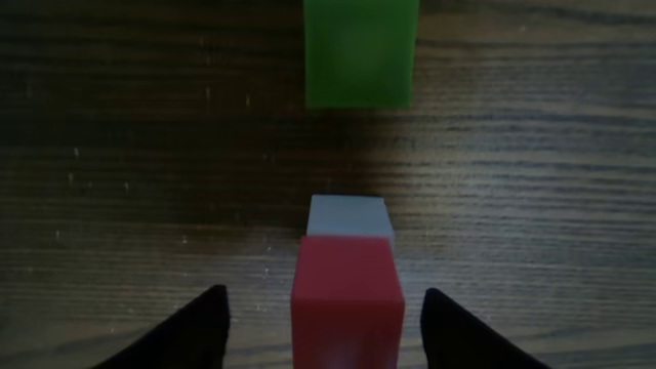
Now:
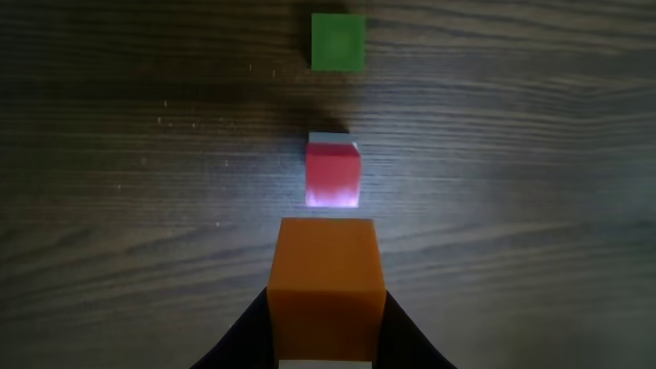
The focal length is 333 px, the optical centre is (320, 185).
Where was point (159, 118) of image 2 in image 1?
[71, 174]
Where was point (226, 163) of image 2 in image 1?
[182, 240]
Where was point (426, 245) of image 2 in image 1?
hidden
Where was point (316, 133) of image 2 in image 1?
[323, 199]
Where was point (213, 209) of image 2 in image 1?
[171, 301]
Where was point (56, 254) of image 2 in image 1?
out of view
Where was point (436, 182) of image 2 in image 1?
[522, 270]
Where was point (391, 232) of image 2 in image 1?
hidden
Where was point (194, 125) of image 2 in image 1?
[126, 185]
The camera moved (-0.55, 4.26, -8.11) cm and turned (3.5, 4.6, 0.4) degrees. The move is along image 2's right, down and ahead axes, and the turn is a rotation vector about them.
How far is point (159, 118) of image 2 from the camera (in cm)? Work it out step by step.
Match in image 1: (71, 174)
Lens distortion: small
Corrected for the turn = (71, 174) rotated by (-3.5, -4.6, -0.4) degrees = (27, 196)
Disparity in x = 27 - 159 = -132 px
Pixels from centre = 27 - 320 = -293 px
Depth = (focal length · move right - pixels from centre · move ahead) / disparity = (333 · (-0.55) - (-293) · (-8.11)) / (-132) = (-183.15 - 2376.23) / (-132) = -2559.38 / (-132) = 19.4 cm
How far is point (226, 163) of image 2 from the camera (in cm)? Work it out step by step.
Match in image 1: (182, 240)
Lens distortion: small
Corrected for the turn = (182, 240) rotated by (-3.5, -4.6, -0.4) degrees = (148, 265)
Disparity in y = 265 - 163 = 102 px
Pixels from centre = 265 - 185 = 80 px
Depth = (focal length · move down - pixels from centre · move ahead) / disparity = (333 · 4.26 - 80 · (-8.11)) / 102 = (1418.58 - (-648.8)) / 102 = 2067.38 / 102 = 20.3 cm
